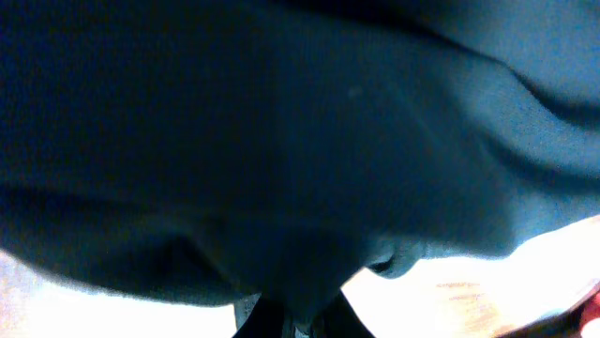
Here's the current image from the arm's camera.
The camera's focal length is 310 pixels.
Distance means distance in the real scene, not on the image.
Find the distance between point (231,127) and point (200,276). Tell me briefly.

It's about 0.053 metres.

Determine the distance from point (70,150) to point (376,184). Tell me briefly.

Roughly 0.094 metres in a straight line.

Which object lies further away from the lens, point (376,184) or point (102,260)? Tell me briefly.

That's point (376,184).

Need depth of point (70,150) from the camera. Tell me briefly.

0.072 metres, roughly.

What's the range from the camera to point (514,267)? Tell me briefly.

That's 0.225 metres.

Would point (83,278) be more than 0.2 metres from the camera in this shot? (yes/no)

No

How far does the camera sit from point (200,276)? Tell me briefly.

Looks like 0.102 metres.

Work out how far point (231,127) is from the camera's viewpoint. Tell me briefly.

Estimated at 0.086 metres.

